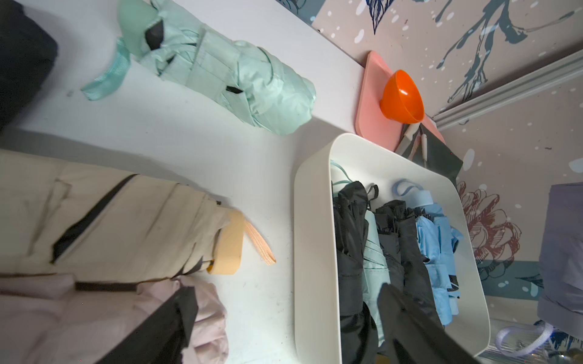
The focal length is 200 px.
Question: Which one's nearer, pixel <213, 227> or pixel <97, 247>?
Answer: Pixel <97, 247>.

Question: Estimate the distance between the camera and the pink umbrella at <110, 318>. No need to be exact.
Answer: 11 cm.

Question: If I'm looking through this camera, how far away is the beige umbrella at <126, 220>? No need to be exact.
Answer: 13 cm.

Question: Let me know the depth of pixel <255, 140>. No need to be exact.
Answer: 25 cm.

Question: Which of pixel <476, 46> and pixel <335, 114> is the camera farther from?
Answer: Pixel <476, 46>.

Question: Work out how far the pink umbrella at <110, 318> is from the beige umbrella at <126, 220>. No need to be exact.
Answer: 5 cm.

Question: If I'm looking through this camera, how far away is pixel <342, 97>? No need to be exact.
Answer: 39 cm.

